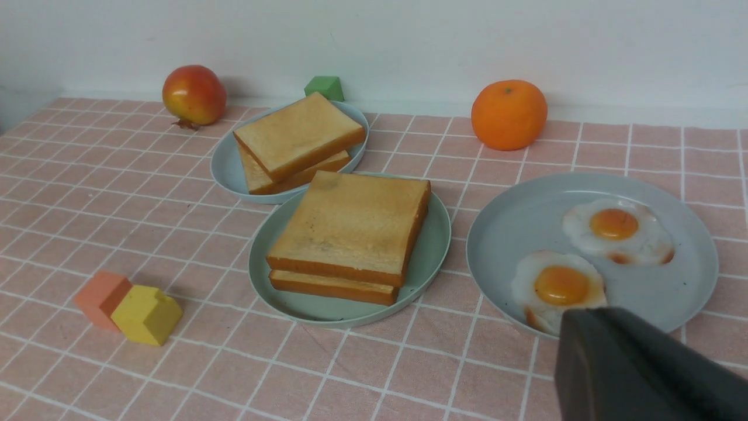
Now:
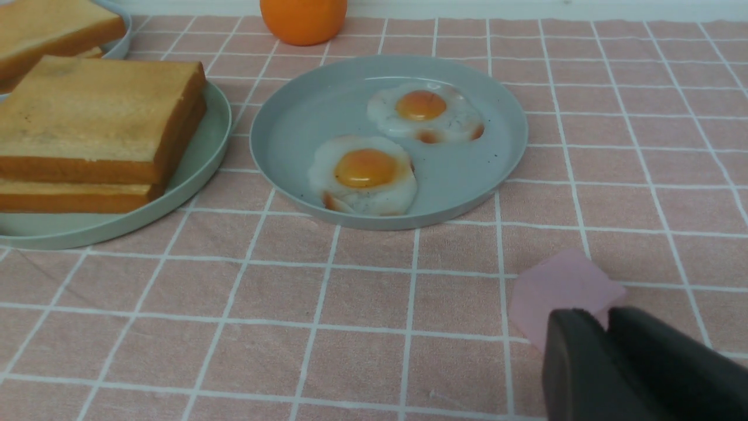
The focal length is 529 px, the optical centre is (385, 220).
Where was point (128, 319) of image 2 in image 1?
[380, 395]
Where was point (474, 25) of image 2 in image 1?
[668, 134]
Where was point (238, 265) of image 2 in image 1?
[457, 361]
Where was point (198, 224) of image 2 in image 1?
[425, 319]
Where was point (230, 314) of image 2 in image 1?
[453, 404]
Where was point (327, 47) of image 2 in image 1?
[526, 152]
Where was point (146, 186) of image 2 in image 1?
[390, 286]
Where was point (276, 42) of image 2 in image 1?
[481, 145]
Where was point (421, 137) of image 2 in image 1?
[612, 256]
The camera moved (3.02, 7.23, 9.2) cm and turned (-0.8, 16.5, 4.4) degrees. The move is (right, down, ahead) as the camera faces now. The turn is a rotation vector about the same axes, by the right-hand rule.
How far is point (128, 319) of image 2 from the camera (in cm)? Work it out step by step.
Match in image 1: (380, 395)
Lens distortion: small
With the camera's turn undone = (380, 395) rotated by (0.8, -16.5, -4.4) degrees = (237, 400)
Parallax in x = 237 - 128 = 109 px
Pixels from centre = 237 - 385 = -148 px
Depth = (focal length × move right - pixels from centre × move ahead) / parallax = (529 × 3.02 - (-148) × 9.2) / 109 = (1597.58 - (-1361.6)) / 109 = 2959.18 / 109 = 27.1 cm
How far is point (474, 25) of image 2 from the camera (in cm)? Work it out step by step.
Match in image 1: (668, 134)
Lens distortion: small
With the camera's turn undone = (668, 134) rotated by (0.8, -16.5, -4.4) degrees = (488, 121)
Parallax in y = 121 - 25 = 96 px
Pixels from centre = 121 - 220 = -99 px
Depth = (focal length × move down - pixels from centre × move ahead) / parallax = (529 × 7.23 - (-99) × 9.2) / 96 = (3824.67 - (-910.8)) / 96 = 4735.47 / 96 = 49.3 cm
